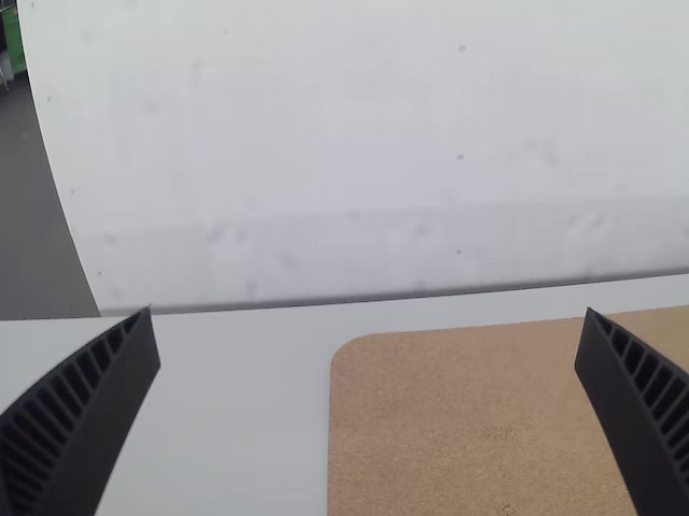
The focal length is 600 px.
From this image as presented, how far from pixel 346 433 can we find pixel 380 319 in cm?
13.0

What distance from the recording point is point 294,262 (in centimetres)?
85.3

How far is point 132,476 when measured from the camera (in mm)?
395

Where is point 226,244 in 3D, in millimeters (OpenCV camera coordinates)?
(-207, -34, 832)

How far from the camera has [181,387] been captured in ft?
1.549

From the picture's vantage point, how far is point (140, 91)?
0.695 meters

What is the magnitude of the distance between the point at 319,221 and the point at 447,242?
18.2 centimetres

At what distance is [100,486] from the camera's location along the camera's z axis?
92 mm

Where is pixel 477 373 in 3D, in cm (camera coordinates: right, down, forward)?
(8.5, 8.4, 46.6)

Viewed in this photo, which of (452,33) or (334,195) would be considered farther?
(334,195)

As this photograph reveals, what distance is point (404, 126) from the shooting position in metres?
0.737

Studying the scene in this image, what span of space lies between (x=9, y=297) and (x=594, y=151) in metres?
1.891

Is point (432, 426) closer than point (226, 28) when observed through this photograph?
Yes

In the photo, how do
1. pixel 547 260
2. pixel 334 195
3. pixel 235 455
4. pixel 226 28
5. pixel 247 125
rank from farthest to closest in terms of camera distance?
pixel 547 260 → pixel 334 195 → pixel 247 125 → pixel 226 28 → pixel 235 455

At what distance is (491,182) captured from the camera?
2.569ft

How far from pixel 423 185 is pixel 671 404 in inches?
27.83

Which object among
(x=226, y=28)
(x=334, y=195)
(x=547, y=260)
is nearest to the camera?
(x=226, y=28)

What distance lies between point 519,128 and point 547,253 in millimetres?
207

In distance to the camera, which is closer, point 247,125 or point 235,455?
point 235,455

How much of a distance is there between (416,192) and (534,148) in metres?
0.172

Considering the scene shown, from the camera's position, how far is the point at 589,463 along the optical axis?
0.382 meters

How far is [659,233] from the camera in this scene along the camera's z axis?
32.73 inches

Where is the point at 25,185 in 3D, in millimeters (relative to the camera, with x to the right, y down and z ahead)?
(-1716, -413, 2441)
